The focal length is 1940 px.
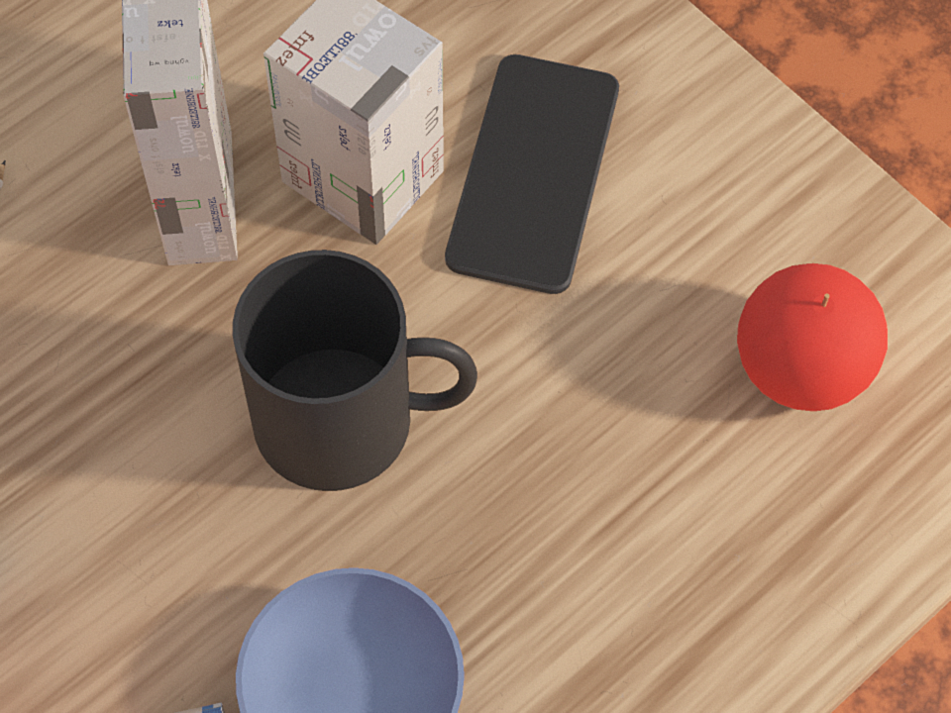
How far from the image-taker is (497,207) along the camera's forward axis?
113.8 centimetres

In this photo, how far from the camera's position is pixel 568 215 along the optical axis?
1136 mm

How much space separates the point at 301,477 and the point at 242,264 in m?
0.146

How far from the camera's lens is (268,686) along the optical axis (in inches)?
39.56

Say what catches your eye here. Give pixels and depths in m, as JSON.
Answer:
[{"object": "box", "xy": [358, 111], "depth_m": 1.020}]

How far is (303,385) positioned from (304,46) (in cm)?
18.9

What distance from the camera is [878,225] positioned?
1.145 meters

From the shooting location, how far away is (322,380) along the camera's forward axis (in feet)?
3.579

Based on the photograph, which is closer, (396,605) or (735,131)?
(396,605)

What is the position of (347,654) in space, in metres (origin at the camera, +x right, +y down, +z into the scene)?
(-0.067, 0.156, 1.020)

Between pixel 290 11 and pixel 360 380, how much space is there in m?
0.262

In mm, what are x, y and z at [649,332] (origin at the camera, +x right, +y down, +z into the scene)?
(100, -14, 1111)

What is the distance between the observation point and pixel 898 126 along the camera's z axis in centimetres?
196.4

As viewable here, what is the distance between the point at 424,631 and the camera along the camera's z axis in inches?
39.97

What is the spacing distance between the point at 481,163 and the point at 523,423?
6.58 inches

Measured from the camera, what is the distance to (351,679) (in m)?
1.013

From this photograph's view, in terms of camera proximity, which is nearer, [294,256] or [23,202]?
[294,256]
